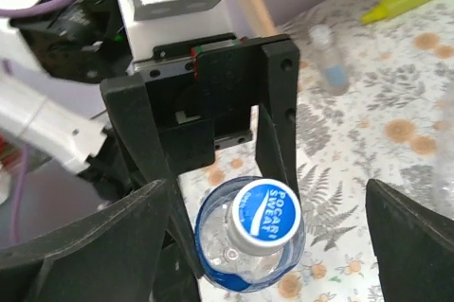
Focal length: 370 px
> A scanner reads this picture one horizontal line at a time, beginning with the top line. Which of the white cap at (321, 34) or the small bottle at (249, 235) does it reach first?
the white cap
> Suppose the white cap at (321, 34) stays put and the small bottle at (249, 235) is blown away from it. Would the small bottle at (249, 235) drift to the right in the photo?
no
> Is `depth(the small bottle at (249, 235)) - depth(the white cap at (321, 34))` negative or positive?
negative
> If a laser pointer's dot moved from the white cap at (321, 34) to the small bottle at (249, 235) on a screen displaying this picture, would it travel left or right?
left
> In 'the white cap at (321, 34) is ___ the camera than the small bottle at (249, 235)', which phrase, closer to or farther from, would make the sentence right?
farther from
